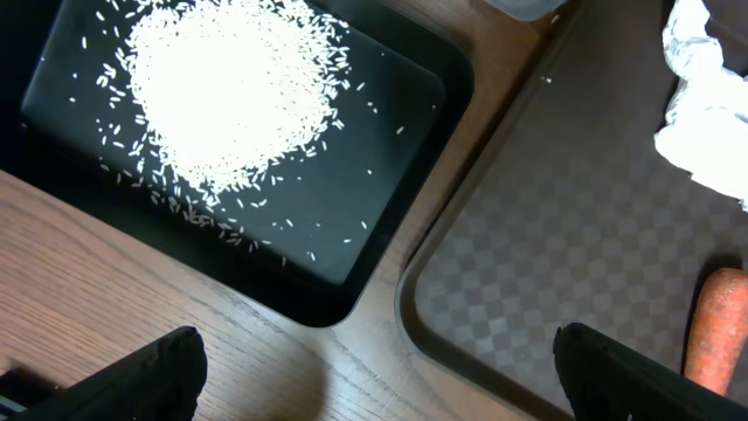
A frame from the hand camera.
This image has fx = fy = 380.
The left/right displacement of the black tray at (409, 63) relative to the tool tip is 0.8 inches right.
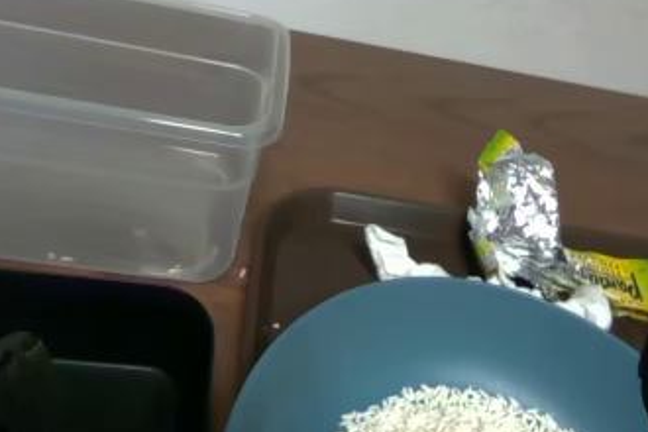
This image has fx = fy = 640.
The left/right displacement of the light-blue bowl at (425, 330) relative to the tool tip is 1.4 inches right.
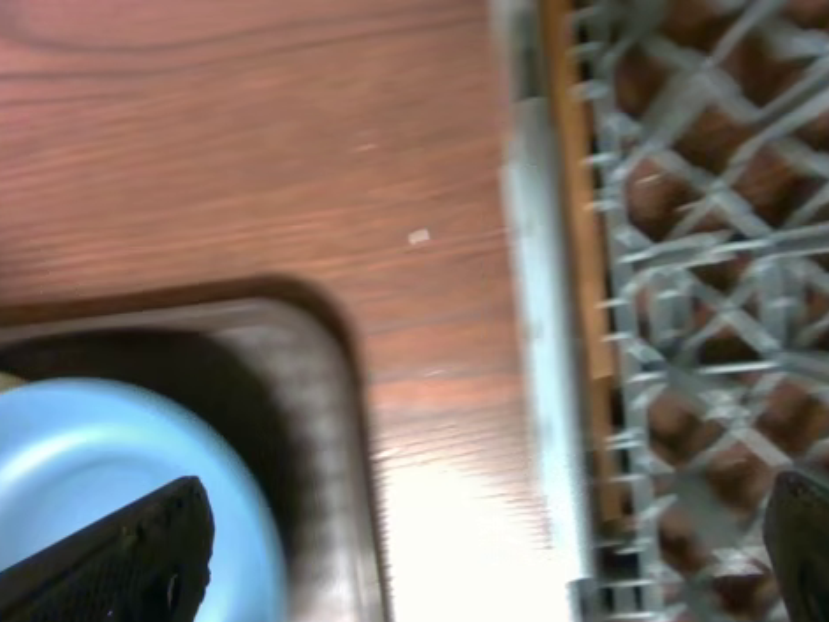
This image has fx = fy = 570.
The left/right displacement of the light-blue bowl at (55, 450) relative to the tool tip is 8.8 inches left.
